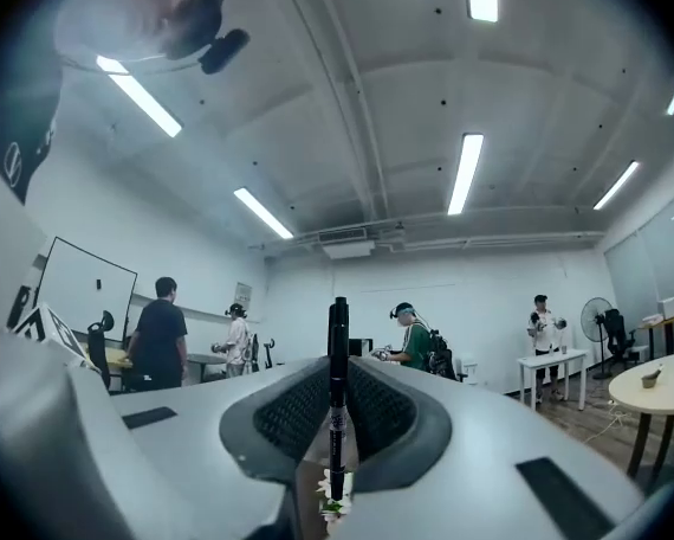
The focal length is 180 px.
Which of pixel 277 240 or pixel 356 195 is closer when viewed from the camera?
pixel 356 195

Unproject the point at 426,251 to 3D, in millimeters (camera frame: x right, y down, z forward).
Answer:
(1770, -368, 3304)

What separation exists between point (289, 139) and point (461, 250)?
3.50m

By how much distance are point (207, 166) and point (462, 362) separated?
492.0 centimetres

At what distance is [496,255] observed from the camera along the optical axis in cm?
276.1

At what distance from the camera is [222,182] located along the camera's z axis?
2489mm

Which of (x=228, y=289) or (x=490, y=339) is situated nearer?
(x=490, y=339)

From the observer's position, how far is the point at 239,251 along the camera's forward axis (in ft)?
12.05

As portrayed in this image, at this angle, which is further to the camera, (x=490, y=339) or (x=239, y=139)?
(x=490, y=339)

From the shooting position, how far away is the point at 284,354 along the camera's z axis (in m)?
3.55

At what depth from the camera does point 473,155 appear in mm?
1296

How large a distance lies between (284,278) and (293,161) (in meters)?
2.71

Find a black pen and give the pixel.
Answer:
[337,353]

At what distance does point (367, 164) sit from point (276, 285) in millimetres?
3337

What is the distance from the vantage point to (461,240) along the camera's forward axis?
2.65m

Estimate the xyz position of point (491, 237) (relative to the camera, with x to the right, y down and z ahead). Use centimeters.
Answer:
(263.3, -56.6, 245.0)

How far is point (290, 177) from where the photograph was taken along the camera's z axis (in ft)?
8.40

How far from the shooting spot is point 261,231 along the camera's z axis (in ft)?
12.56
